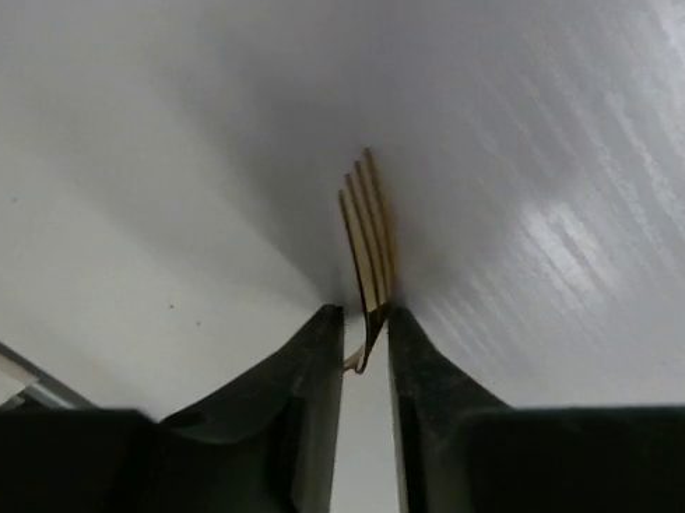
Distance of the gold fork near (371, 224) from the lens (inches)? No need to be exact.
5in
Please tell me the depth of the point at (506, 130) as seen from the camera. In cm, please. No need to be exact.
11cm
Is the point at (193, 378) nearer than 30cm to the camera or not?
Yes
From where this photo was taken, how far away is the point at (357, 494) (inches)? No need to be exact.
2in
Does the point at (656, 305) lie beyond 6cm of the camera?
Yes
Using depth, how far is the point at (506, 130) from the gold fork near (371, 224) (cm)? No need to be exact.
4cm
